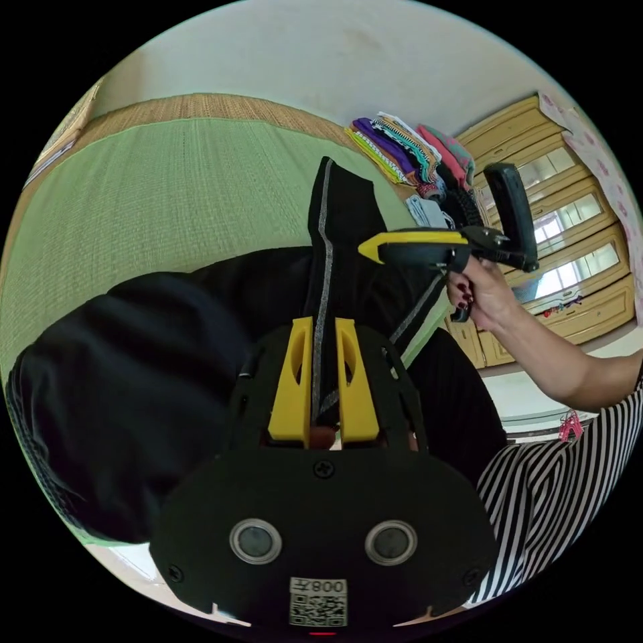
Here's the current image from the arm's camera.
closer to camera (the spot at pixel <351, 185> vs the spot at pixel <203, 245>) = spot at pixel <203, 245>
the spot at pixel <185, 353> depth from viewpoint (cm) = 16
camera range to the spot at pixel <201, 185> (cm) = 22
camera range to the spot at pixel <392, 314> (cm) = 36
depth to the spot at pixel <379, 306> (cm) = 34
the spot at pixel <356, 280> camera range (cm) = 32
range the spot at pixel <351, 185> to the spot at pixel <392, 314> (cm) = 39
